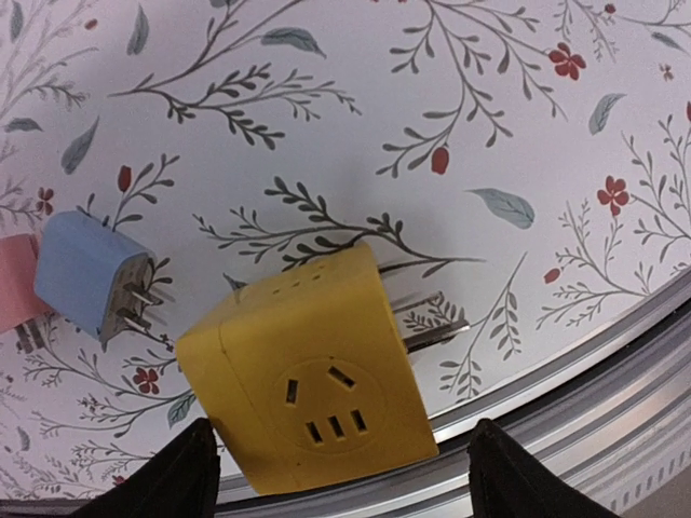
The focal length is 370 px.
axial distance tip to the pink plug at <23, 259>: 2.2 in
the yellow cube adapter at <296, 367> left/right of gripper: left
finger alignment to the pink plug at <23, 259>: left by 6.2 in; up by 1.1 in
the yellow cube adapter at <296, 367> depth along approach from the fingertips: 0.2 in
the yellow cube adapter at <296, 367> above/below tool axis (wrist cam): up by 1.0 in
